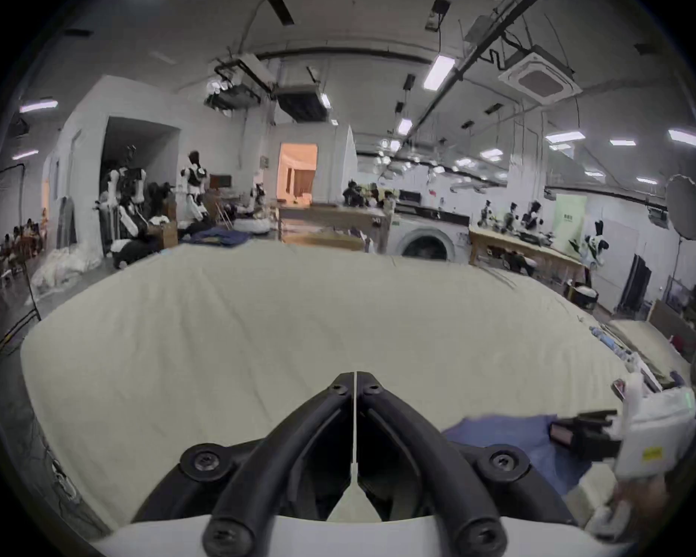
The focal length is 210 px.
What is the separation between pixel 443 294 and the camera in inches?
24.11

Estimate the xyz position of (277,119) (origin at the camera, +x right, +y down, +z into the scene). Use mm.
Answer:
(-2140, -4818, 5049)

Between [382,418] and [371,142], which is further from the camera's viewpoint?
[371,142]

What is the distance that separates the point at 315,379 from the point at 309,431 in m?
0.223

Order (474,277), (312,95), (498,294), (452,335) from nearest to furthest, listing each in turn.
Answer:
(452,335)
(498,294)
(474,277)
(312,95)

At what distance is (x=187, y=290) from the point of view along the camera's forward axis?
1.437 feet

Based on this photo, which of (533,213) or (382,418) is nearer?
(382,418)

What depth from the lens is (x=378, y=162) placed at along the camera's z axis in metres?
7.248

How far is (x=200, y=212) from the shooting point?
2856 mm

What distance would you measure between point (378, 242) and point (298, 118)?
557.3 cm

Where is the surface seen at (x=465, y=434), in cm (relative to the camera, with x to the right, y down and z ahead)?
(14.7, 19.7, 19.3)

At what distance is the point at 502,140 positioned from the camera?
496.2 centimetres

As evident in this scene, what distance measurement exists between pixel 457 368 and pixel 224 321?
17.09 inches

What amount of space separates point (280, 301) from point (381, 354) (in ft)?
0.844

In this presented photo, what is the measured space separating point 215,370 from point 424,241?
1.435 metres

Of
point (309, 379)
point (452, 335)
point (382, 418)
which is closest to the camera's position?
point (382, 418)

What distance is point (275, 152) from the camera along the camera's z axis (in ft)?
17.850

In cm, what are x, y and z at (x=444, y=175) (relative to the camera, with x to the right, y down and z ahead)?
(357.8, -383.7, 679.8)

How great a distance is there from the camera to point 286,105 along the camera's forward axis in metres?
3.974

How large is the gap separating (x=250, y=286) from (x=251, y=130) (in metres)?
6.290

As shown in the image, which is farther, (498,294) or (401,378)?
(498,294)

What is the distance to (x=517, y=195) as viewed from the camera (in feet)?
15.490

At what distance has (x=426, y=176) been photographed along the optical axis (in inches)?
276.24
